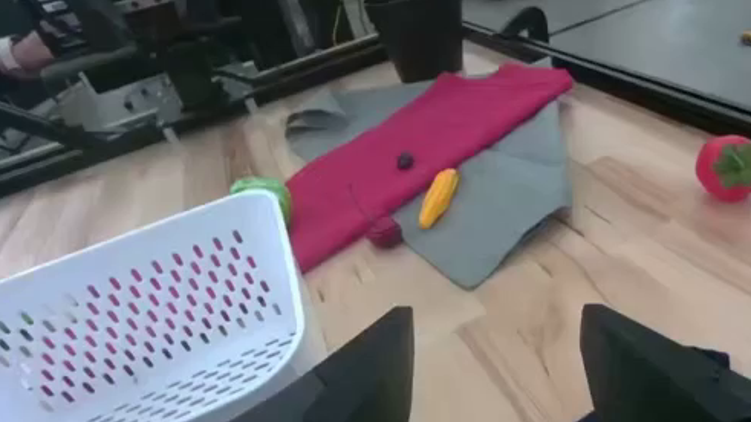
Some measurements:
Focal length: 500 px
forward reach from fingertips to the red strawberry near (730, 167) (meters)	0.195
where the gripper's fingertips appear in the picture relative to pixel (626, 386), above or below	above
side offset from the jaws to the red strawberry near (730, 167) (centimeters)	right: 15.5
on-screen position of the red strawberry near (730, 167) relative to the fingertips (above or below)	above
